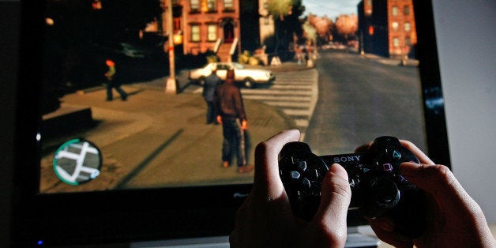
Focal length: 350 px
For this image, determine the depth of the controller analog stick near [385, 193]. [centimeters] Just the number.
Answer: 33.0
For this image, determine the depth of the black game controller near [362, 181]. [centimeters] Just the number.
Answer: 33.9
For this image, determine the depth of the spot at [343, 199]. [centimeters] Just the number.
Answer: 27.6
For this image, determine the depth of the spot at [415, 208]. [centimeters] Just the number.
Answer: 33.4
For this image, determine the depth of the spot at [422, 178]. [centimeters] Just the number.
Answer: 32.1
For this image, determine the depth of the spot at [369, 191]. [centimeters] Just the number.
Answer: 33.1
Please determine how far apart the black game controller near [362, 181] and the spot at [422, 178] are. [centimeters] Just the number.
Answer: 5.2
